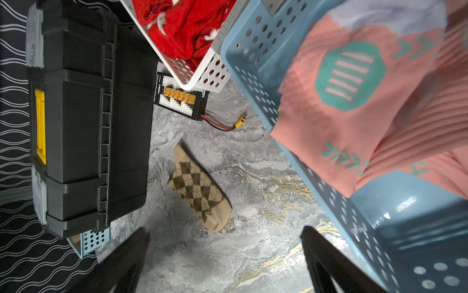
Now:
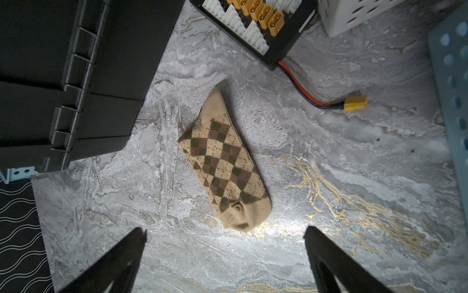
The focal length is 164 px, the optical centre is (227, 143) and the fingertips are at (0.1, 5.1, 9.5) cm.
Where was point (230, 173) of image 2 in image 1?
[200, 192]
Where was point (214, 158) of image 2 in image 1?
[190, 186]
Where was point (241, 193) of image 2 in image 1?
[208, 202]
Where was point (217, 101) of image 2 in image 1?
[178, 150]
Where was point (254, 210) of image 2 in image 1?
[217, 210]
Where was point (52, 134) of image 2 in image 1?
[98, 204]
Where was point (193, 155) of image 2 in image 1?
[177, 189]
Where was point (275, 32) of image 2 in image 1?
[193, 102]
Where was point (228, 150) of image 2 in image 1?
[194, 177]
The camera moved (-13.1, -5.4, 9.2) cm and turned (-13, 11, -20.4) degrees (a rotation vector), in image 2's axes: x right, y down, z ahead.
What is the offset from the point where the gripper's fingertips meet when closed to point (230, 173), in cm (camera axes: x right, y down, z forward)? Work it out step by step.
Same point in image 1: (200, 192)
Lens distortion: small
Corrected for the turn = (200, 192) rotated by (13, -11, 20.4) degrees = (159, 137)
Parallax in x = 159 - 230 = -71 px
Pixels from centre = 159 - 227 = -68 px
Depth = (focal length * move right - pixels from centre * move ahead) / parallax = (164 * (-13.1) - (-68) * 9.2) / (-71) = (-2148.4 - (-625.6)) / (-71) = -1522.8 / (-71) = 21.4 cm
Right of the camera: about 0.4 cm
Down from the camera: about 3.5 cm
From the fingertips = (right, down, depth) - fingertips = (0.4, 3.5, 21.4) - (0.1, 5.1, 9.5) = (0.3, -1.6, 11.9) cm
Between the fingers? no
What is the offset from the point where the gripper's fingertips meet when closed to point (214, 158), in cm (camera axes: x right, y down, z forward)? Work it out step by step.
Same point in image 1: (190, 186)
Lens distortion: small
Corrected for the turn = (190, 186) rotated by (13, -11, 20.4) degrees = (150, 128)
Parallax in x = 150 - 214 = -64 px
Pixels from centre = 150 - 227 = -77 px
Depth = (focal length * move right - pixels from centre * move ahead) / parallax = (164 * (-13.1) - (-77) * 9.2) / (-64) = (-2148.4 - (-708.4)) / (-64) = -1440 / (-64) = 22.5 cm
Right of the camera: about -1.8 cm
Down from the camera: about 1.9 cm
From the fingertips = (right, down, depth) - fingertips = (-1.8, 1.9, 22.5) - (0.1, 5.1, 9.5) = (-1.9, -3.2, 13.0) cm
Between the fingers? no
